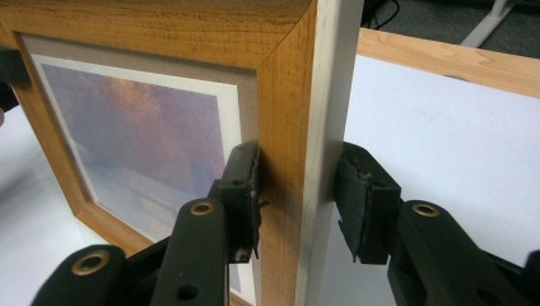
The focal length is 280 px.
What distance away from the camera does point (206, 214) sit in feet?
0.215

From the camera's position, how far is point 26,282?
249 mm

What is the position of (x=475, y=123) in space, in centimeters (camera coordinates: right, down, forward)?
(18.8, -2.7, 25.0)

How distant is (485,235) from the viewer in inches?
7.50

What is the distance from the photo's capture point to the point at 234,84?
0.091 meters

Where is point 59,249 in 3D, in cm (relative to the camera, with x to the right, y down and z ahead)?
(-20.2, 9.3, 26.4)

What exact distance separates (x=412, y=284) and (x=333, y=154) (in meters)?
0.039

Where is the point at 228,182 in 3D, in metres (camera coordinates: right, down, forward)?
(-0.011, 0.008, 0.072)

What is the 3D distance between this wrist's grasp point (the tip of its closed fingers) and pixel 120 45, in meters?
0.086

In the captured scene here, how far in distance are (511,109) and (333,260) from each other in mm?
218

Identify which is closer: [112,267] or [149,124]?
[112,267]

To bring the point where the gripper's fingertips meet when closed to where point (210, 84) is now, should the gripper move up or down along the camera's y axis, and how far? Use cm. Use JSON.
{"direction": "up", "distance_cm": 3.0}

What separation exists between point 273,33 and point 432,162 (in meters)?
0.215

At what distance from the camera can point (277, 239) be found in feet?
0.318

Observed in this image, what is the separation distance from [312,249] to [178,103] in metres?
0.076

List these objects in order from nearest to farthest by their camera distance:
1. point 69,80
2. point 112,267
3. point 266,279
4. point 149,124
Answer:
point 112,267
point 266,279
point 149,124
point 69,80

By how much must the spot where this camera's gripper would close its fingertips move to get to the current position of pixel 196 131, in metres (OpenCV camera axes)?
(-0.039, -0.015, 0.003)

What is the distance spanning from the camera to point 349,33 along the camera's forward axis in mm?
71

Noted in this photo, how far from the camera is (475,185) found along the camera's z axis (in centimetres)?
21.4

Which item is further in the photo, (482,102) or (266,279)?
(482,102)

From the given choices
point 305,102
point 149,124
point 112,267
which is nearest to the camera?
point 112,267

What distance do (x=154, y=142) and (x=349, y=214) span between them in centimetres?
11.1

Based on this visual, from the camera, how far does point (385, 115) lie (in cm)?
28.0

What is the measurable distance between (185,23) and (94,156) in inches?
6.18

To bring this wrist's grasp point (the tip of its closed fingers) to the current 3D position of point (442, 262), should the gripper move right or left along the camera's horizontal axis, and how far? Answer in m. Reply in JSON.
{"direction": "right", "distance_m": 0.024}

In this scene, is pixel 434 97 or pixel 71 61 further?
pixel 434 97

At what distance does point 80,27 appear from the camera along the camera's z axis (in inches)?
4.92
